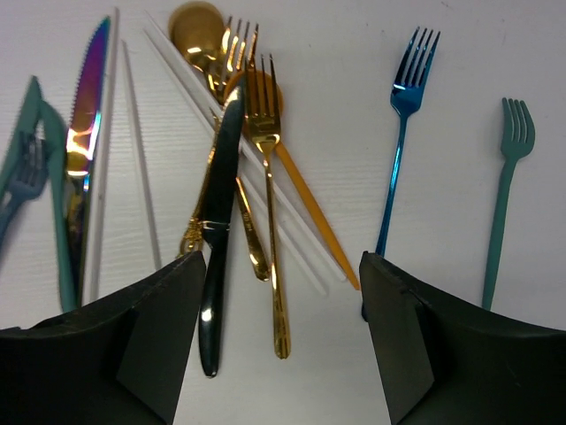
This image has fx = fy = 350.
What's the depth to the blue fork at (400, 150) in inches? Its depth is about 10 inches.
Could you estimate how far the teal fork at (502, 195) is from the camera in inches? 10 inches or so.
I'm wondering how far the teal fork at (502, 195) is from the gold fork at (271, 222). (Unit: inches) I get 7 inches.
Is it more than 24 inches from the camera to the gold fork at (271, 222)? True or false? False
